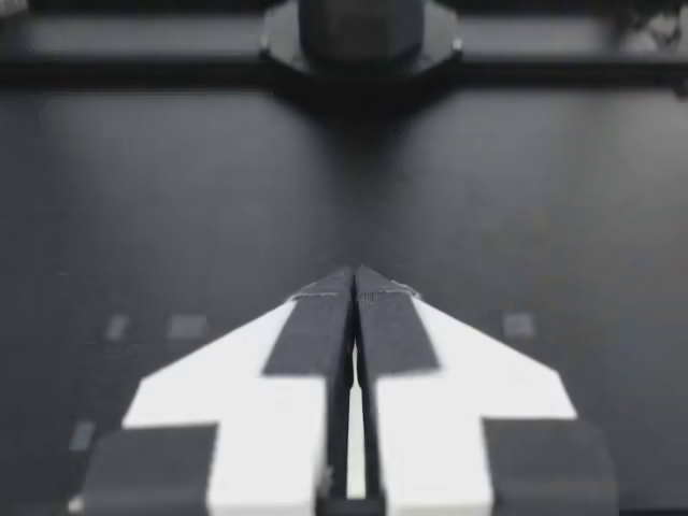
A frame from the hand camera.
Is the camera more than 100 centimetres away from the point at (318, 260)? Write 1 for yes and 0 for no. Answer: 0
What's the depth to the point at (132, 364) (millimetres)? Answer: 431 millimetres
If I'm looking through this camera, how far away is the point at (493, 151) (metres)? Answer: 0.593 metres
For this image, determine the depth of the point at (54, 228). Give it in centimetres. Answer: 52.4 centimetres
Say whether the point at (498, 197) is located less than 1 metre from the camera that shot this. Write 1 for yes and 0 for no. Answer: 1
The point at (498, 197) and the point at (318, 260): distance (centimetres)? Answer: 15.6 centimetres
